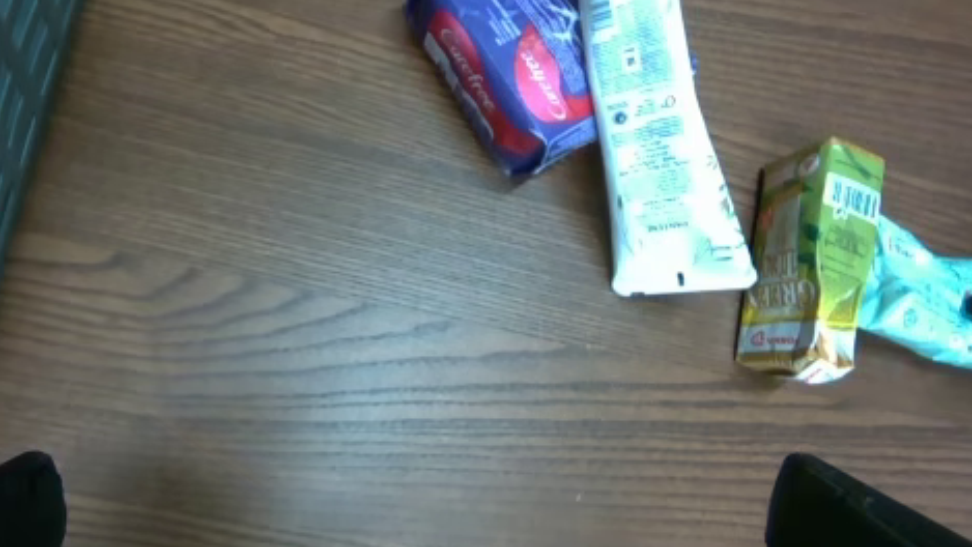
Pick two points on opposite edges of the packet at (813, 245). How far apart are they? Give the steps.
Real size ≈ 13.8 cm
Edges: (794, 378), (830, 140)
Size in the image = sqrt((830 - 794)^2 + (378 - 140)^2) = 241 px
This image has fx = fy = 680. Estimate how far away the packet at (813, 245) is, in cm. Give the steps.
Distance from the camera = focal length * real size / size in the image = 680 * 13.8 / 241 = 38.9 cm
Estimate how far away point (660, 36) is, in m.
0.341
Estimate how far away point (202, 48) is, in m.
0.392
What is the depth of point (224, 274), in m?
0.363
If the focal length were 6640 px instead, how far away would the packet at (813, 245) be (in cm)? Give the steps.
Distance from the camera = focal length * real size / size in the image = 6640 * 13.8 / 241 = 380.2 cm
